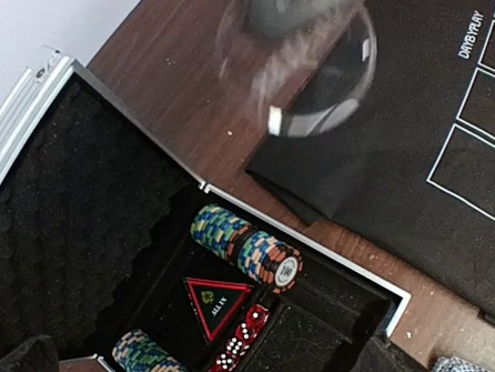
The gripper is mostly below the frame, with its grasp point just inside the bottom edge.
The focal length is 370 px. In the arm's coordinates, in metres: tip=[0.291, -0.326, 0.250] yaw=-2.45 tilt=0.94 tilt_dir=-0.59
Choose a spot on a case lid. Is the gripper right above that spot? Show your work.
Case lid: pixel (40, 217)
Where the gripper would land: (311, 344)
Gap right in the picture ≈ -0.129 m
Gap up in the picture ≈ 0.073 m
Picture right, in the arm's axes = (cos(yaw), sin(yaw)) = (cos(-2.45), sin(-2.45)) = (-0.770, -0.638)
Picture up, in the arm's axes = (-sin(yaw), cos(yaw)) = (0.638, -0.770)
Move = gap right × picture right + gap up × picture up = -0.129 × (-0.770, -0.638) + 0.073 × (0.638, -0.770) = (0.146, 0.026) m
Target = tip + move = (0.291, -0.326) + (0.146, 0.026) = (0.437, -0.300) m
Distance to move = √(0.146² + 0.026²) = 0.148 m
Lined up (within 0.02 m)? 0.148 ≥ 0.02, so no
